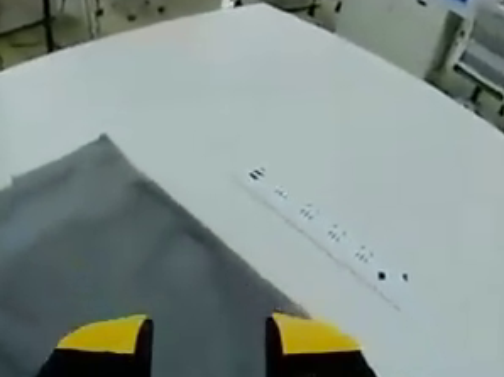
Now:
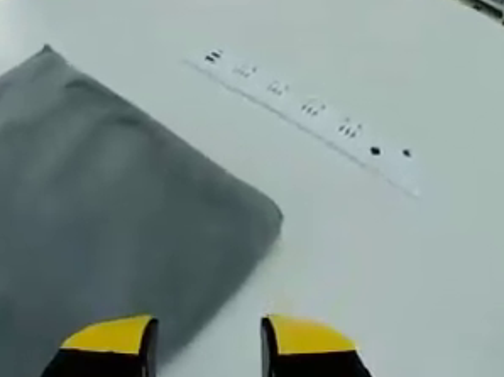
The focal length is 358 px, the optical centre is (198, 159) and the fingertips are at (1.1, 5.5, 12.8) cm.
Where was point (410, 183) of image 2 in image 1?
[408, 308]
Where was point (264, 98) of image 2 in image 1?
[298, 222]
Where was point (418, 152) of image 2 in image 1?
[415, 278]
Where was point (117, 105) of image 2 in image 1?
[176, 214]
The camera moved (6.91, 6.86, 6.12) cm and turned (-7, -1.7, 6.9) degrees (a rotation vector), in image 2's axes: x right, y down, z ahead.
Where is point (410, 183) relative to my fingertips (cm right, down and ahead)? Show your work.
In image 1: (408, 308)
Lens distortion: too large to triangulate
Depth by eye: about 27.1 cm
Right of the camera: about 18.3 cm
Down from the camera: about 2.1 cm
From the fingertips = (right, down, depth) - fingertips = (18.3, 2.1, 27.1) - (1.1, 5.5, 12.8) = (17.2, -3.4, 14.3) cm
Would closing now pinch that exact spot? no
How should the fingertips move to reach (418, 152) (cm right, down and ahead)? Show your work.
In image 1: (415, 278)
Lens distortion: too large to triangulate
Depth by eye: about 29.3 cm
Right of the camera: about 20.8 cm
Down from the camera: about -0.6 cm
From the fingertips = (right, down, depth) - fingertips = (20.8, -0.6, 29.3) - (1.1, 5.5, 12.8) = (19.7, -6.1, 16.5) cm
Would closing now pinch that exact spot? no
